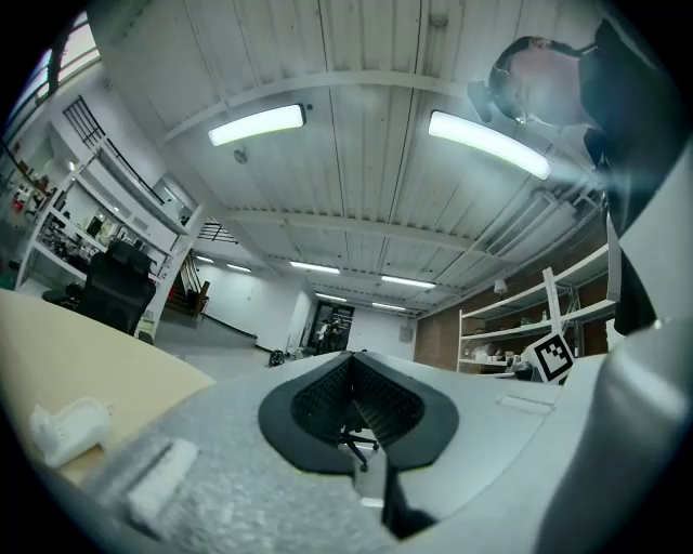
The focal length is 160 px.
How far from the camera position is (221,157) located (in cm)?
175.7

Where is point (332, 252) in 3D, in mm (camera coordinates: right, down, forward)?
(-367, -452, 3777)

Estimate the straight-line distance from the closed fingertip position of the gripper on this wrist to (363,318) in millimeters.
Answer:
6053

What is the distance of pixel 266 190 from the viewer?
235.3 cm

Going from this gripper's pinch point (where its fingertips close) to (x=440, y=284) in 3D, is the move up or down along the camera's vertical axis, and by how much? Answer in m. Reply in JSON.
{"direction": "down", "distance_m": 0.275}

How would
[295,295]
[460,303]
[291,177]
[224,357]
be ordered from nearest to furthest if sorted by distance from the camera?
[291,177] → [224,357] → [460,303] → [295,295]

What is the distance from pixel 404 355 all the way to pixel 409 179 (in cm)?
577.3

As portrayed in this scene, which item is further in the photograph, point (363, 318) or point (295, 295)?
point (363, 318)

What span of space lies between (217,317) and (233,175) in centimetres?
521.8

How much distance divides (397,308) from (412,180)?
480.3cm

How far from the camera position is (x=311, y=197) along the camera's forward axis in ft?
7.722

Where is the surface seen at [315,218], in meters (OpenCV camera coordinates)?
(-0.556, -0.910, 2.642)

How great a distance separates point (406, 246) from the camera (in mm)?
2961

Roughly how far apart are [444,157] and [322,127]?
130.9 centimetres

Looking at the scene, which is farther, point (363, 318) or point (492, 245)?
point (363, 318)

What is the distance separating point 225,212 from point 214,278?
3.872m

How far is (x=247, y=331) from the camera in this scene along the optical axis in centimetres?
479.1

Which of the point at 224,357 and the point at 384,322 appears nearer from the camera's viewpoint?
the point at 224,357

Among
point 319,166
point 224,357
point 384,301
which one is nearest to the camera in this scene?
point 319,166

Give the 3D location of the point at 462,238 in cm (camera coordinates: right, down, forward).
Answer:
(187.0, -54.7, 233.1)

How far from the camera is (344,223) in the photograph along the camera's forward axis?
100.80 inches

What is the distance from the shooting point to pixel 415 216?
2.259 m

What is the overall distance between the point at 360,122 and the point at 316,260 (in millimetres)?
3441

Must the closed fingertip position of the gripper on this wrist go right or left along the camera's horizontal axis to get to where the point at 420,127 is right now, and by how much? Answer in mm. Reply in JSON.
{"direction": "right", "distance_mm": 665}

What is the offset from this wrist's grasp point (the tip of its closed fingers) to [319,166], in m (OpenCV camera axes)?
(-0.366, -1.379, 1.705)

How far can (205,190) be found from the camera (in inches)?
91.10

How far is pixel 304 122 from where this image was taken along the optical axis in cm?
106.3
